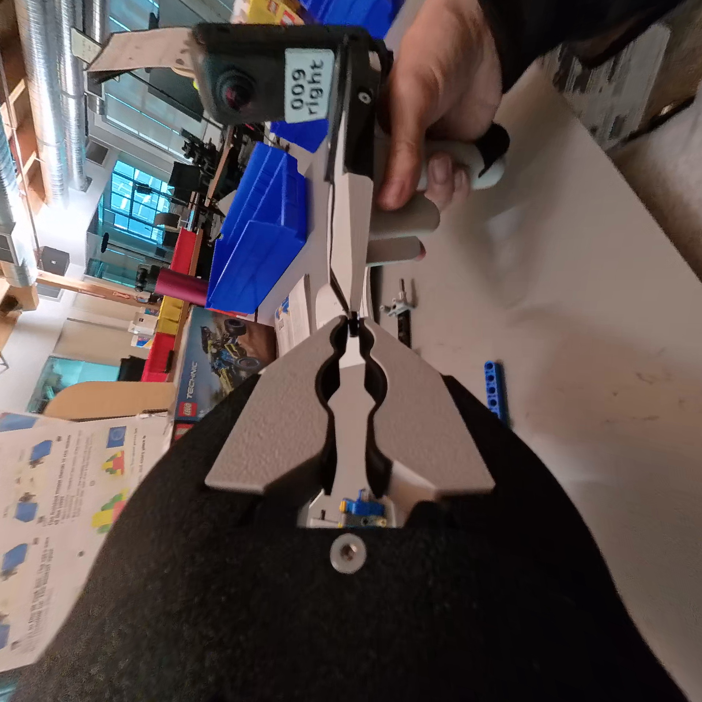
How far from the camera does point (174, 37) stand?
930 millimetres

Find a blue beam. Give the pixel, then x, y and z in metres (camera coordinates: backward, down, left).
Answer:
(494, 391), at (-0.194, 0.027, -0.095)

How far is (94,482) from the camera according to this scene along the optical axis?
16.76 inches

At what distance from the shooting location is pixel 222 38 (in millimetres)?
162

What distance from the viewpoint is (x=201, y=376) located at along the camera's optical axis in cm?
43.0

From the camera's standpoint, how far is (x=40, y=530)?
0.394m

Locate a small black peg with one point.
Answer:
(354, 328)

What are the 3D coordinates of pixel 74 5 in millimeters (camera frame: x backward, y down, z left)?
(-3979, -4665, 3742)

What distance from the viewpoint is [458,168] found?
0.184 m

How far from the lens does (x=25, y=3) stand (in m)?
3.520

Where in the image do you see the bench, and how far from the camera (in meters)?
(569, 342), 0.168 meters

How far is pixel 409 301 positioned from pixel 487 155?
0.407ft

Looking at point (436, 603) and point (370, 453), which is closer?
point (436, 603)

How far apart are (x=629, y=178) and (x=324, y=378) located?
287mm

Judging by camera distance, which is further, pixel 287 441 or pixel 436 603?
pixel 287 441

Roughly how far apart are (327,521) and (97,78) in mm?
1339

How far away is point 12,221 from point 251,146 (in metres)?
3.220

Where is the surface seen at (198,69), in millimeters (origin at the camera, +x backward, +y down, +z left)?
(-167, -159, 86)

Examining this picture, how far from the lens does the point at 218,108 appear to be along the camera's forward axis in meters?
0.184

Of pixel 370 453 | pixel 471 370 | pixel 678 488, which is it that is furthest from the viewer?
pixel 471 370
